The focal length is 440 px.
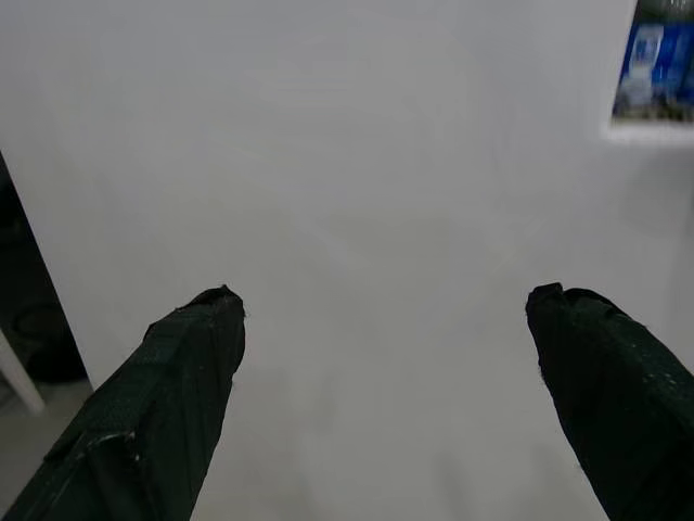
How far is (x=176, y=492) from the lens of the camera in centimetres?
7.0

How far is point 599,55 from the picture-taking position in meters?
0.210

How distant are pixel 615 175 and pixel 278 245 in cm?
24.6

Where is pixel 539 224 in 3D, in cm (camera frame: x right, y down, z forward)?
(11.0, -1.9, 25.5)

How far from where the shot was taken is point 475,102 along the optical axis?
247 millimetres

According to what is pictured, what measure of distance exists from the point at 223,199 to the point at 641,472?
360 mm

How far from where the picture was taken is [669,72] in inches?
7.84

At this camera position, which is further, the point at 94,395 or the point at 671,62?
the point at 671,62

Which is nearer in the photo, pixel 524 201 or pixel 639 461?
pixel 639 461

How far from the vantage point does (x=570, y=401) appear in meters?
0.086

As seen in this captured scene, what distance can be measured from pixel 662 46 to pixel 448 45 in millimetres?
99

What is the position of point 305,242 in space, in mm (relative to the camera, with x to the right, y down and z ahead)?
(-35, -11, 353)

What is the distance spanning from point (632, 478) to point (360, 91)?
0.255 m

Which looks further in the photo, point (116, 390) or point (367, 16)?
point (367, 16)

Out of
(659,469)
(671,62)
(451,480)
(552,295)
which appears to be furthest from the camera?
(451,480)

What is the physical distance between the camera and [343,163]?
0.307 meters

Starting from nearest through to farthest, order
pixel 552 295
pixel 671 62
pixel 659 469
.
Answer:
pixel 659 469, pixel 552 295, pixel 671 62

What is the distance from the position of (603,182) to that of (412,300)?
14.3 centimetres

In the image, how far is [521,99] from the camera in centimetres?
23.5

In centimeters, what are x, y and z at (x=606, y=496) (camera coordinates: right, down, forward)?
(4.5, 4.2, 7.7)

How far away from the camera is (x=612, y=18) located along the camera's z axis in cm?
20.2

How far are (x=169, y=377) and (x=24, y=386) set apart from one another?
4.479ft

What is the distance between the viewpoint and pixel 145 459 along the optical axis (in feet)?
0.198
